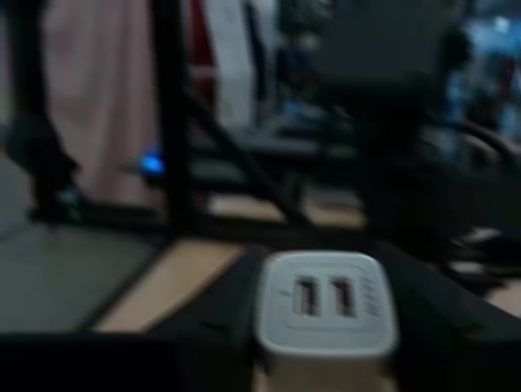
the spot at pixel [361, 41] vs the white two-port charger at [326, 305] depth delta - 91 mm
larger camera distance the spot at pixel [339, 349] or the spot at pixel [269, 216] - the spot at pixel [269, 216]
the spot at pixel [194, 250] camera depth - 529 mm
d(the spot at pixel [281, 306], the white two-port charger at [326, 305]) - 10 mm
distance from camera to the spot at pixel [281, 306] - 75 mm
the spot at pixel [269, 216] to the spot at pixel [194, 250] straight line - 145 mm
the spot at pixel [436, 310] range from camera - 62 mm
